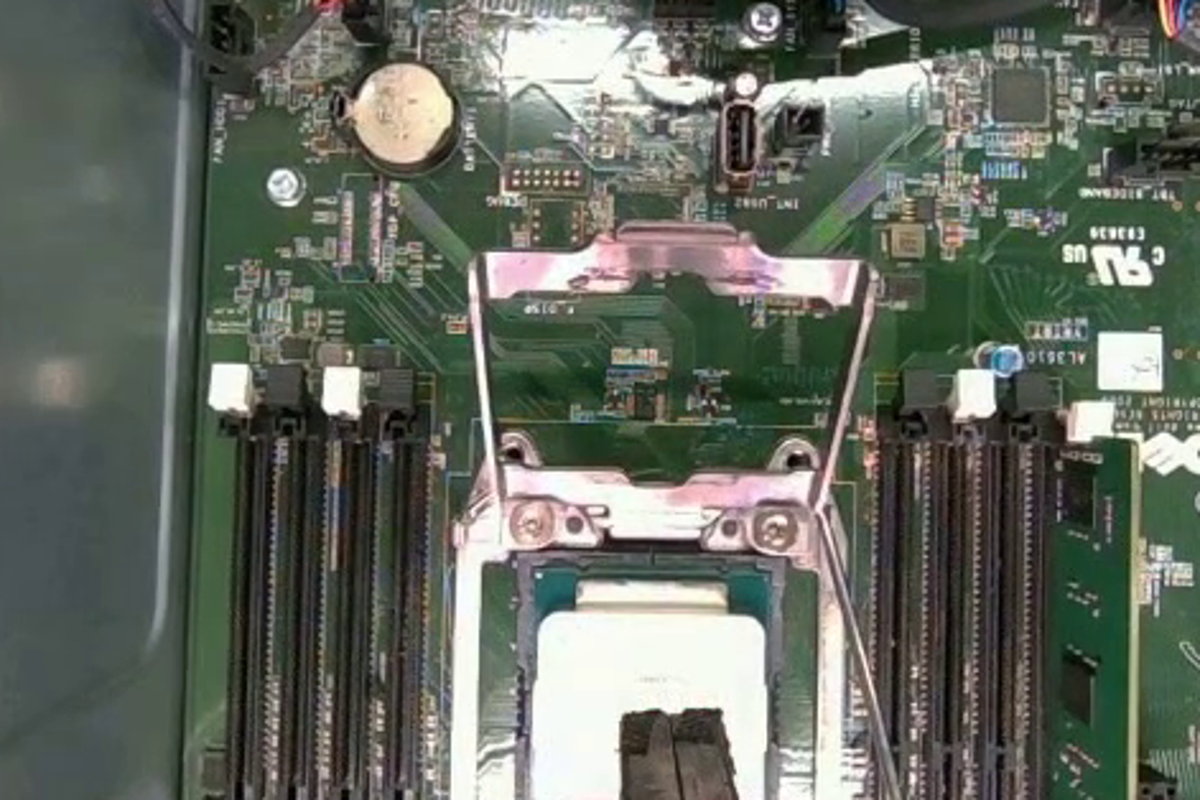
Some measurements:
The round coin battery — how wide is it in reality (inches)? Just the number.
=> 0.8
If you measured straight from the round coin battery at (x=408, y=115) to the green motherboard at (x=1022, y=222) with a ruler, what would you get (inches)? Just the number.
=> 4.9
